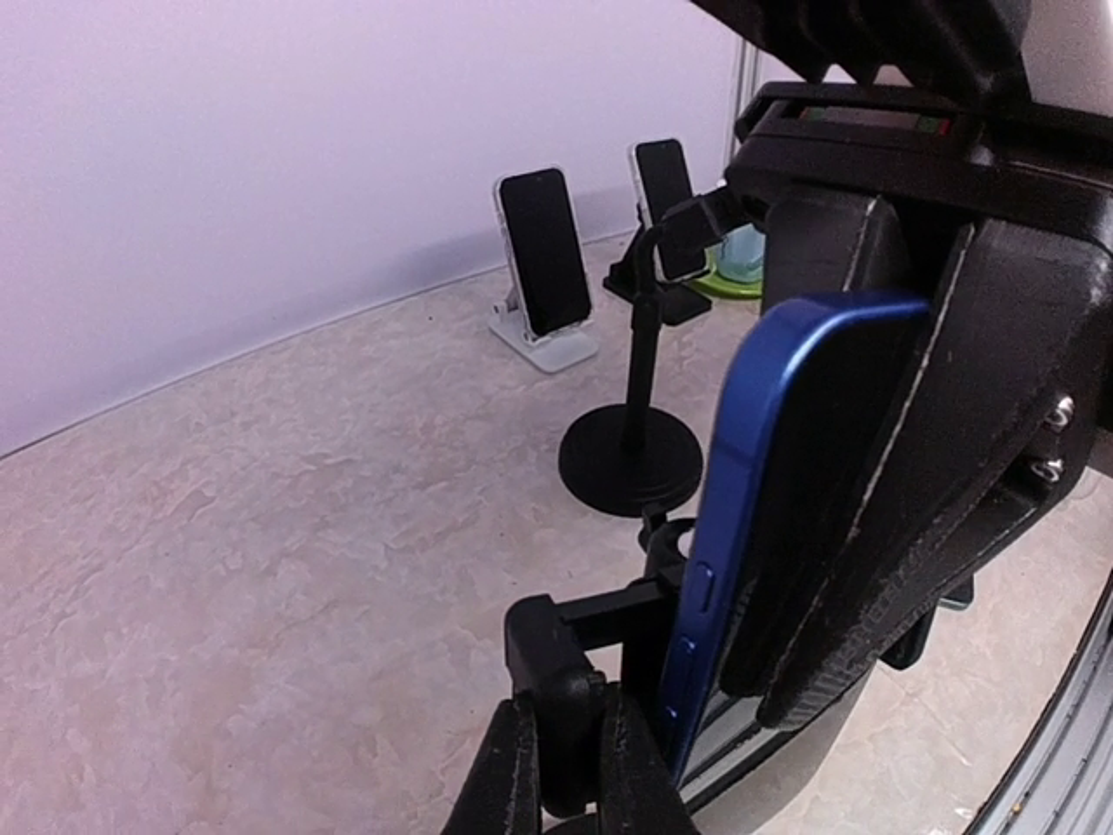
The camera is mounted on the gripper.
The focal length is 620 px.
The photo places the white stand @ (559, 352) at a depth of 59 cm.
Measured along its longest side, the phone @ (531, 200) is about 14 cm.
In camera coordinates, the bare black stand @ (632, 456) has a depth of 47 cm.
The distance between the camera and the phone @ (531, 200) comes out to 51 cm.
